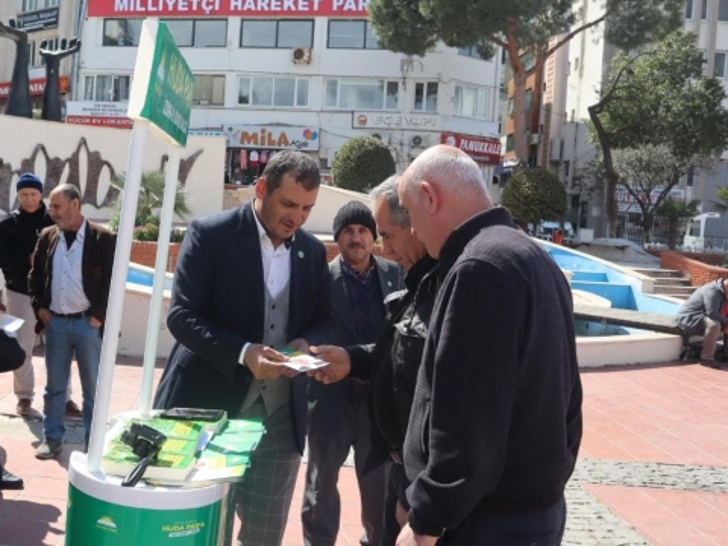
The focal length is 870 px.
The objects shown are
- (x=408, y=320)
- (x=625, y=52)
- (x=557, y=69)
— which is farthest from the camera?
(x=557, y=69)

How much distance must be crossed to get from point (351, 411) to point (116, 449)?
189 centimetres

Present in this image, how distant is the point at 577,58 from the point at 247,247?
130 ft

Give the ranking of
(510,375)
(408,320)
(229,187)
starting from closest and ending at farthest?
(510,375) → (408,320) → (229,187)

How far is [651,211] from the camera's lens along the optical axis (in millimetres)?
28521

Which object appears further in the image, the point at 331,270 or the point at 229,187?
the point at 229,187

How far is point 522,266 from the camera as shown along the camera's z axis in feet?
7.21

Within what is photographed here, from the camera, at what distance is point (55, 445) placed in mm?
5475

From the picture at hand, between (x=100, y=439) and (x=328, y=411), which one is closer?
(x=100, y=439)

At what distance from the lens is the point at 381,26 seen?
97.1ft

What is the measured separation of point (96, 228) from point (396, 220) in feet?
9.46

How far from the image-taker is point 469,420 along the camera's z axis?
2.15 m

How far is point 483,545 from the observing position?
2258 mm

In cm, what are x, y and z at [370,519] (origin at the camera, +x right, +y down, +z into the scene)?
(3, 121, 429)

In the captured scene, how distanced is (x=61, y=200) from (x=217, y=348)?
9.68 ft

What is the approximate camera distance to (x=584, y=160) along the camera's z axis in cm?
3871

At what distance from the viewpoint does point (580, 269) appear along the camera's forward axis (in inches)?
852

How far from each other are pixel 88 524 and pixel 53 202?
3.62 metres

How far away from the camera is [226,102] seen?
1383 inches

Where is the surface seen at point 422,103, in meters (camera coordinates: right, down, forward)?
(2.30, -6.67, 34.63)

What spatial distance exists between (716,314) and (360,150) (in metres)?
15.7

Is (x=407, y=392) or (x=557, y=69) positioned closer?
(x=407, y=392)

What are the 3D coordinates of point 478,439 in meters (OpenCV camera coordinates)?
(0.28, 0.40, 2.14)
